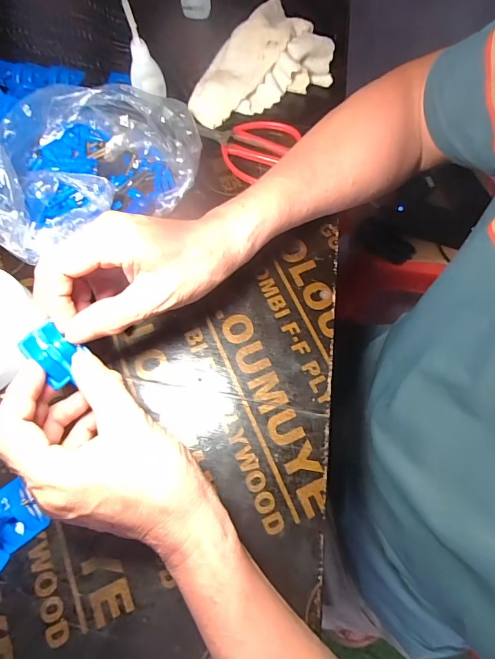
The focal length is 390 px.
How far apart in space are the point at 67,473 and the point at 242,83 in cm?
42.3

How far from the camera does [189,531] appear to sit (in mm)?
235

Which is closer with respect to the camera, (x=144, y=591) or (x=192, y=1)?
(x=144, y=591)

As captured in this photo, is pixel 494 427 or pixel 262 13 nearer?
pixel 494 427

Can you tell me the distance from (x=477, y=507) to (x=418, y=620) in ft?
0.843

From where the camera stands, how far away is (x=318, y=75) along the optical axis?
0.439m

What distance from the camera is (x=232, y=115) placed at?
43.3cm

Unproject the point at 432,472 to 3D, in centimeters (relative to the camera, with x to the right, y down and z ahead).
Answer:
(15.5, 11.9, 32.2)

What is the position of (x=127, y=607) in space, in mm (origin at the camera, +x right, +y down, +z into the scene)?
(-84, 195, 277)

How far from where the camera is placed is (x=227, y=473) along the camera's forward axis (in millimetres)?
308

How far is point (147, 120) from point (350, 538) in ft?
1.719

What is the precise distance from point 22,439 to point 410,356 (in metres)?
0.315

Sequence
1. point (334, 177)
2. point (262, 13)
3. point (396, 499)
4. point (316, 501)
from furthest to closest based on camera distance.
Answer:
1. point (262, 13)
2. point (396, 499)
3. point (334, 177)
4. point (316, 501)

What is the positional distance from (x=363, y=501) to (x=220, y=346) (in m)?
0.277

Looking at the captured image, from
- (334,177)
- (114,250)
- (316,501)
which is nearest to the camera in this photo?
(114,250)

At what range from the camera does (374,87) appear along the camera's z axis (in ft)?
1.155

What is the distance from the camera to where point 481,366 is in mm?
287

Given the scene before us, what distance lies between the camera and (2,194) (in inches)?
13.21

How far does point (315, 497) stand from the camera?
302 millimetres

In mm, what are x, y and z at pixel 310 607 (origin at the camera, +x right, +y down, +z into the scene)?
(45, 198, 278)

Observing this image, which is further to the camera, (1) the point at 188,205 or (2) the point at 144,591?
(1) the point at 188,205

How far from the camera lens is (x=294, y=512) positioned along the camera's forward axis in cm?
29.8

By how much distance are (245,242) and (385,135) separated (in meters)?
0.166
